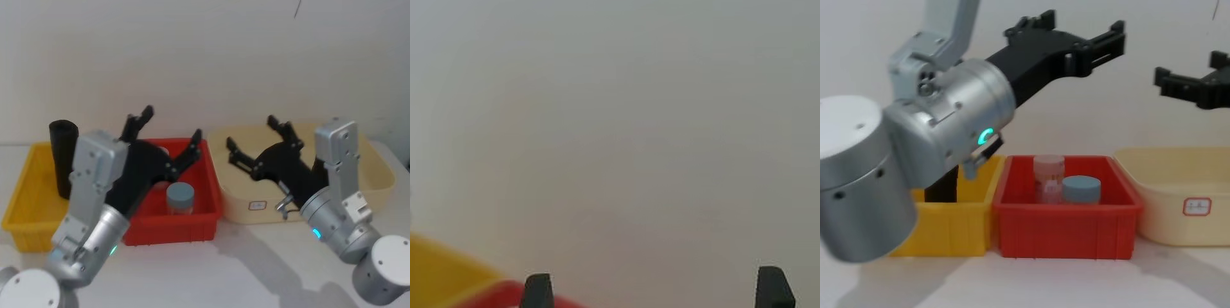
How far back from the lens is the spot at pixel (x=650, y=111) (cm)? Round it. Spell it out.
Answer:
Forty-seven centimetres
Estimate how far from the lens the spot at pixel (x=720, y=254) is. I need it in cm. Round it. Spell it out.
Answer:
Forty-six centimetres
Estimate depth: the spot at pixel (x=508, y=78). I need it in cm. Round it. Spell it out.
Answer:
Fifty-five centimetres
